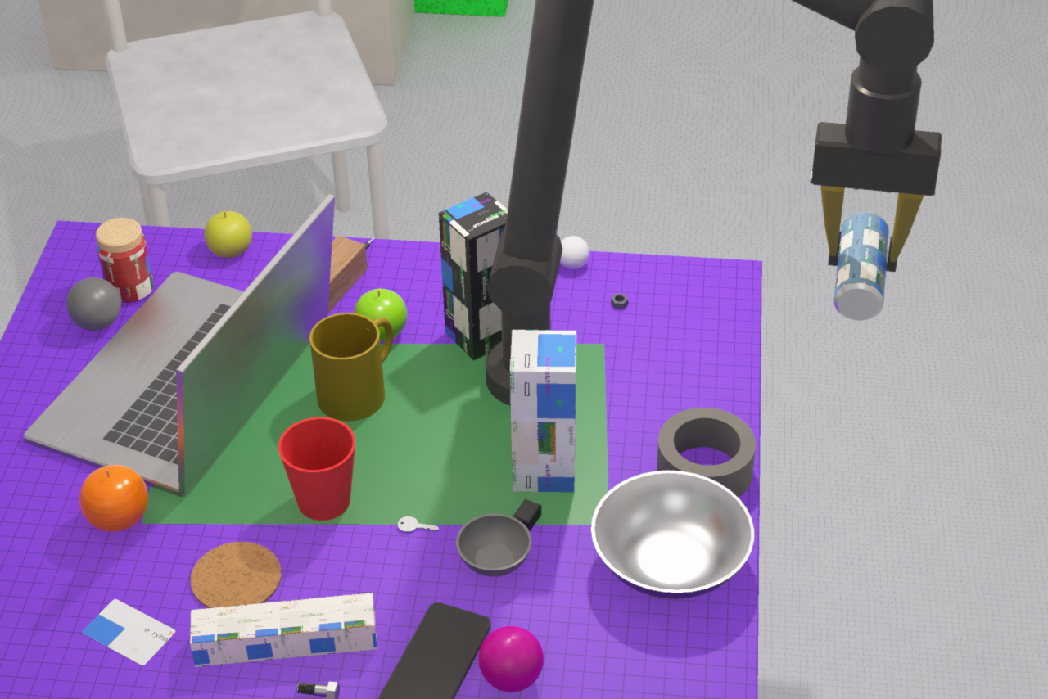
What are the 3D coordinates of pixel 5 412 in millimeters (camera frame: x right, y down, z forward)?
(-622, 76, 2150)

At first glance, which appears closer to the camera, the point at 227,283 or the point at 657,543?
the point at 657,543

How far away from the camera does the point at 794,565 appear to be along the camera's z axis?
9.623 feet

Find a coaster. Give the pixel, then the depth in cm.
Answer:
[236, 575], 195.2 cm

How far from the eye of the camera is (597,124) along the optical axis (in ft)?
12.645

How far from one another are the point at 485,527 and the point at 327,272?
41.0 centimetres

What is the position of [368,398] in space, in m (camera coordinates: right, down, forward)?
(-0.183, 0.058, 2.119)

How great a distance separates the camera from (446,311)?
2215 millimetres

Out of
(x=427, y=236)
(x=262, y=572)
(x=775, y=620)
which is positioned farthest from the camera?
(x=427, y=236)

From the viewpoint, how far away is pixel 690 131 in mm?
3833

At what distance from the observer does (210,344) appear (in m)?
1.931

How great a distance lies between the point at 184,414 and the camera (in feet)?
6.367

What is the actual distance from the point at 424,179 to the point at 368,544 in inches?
71.66

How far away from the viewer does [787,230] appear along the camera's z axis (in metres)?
3.580

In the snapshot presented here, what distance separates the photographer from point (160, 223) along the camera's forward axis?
10.016 feet

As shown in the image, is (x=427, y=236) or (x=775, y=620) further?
(x=427, y=236)

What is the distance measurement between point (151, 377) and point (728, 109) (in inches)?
79.29

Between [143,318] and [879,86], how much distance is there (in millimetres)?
980

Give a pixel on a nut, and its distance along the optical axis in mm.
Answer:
(617, 299), 2285 mm
